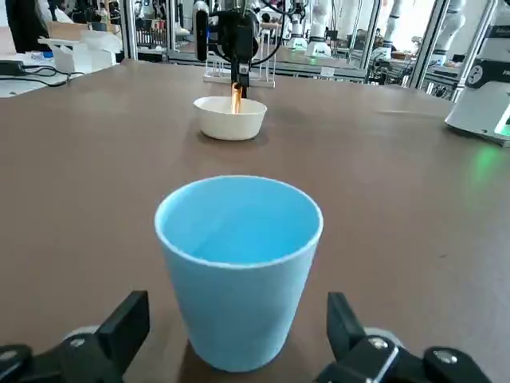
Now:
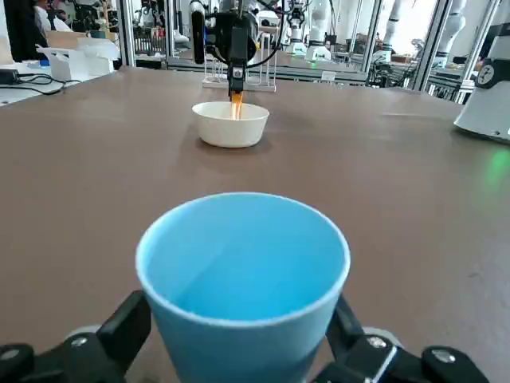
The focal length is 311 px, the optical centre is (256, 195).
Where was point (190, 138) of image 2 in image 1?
[191, 131]
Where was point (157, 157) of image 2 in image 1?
[161, 148]
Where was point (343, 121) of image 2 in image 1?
[338, 117]
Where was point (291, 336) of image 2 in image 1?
[277, 281]
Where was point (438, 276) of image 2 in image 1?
[412, 256]
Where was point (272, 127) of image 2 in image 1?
[271, 121]
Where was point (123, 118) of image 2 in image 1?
[127, 110]
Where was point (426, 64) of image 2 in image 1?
[423, 62]
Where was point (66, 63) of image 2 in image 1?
[70, 55]
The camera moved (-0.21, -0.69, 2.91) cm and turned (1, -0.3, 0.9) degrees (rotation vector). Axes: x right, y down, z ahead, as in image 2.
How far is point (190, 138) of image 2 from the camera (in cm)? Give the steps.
In image 1: (191, 131)
Lens distortion: small
Without the rotation = (191, 131) rotated by (-1, 0.3, -0.9) degrees = (192, 138)
Parallax in x = 192 - 190 = 2 px, too small to triangulate
Depth ≈ 48.8 cm
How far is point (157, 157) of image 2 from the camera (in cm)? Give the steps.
In image 1: (161, 148)
Lens distortion: small
Without the rotation = (161, 148) rotated by (-1, 0.3, -0.9) degrees = (162, 155)
Parallax in x = 162 - 157 = 5 px, too small to triangulate
Depth ≈ 40.5 cm
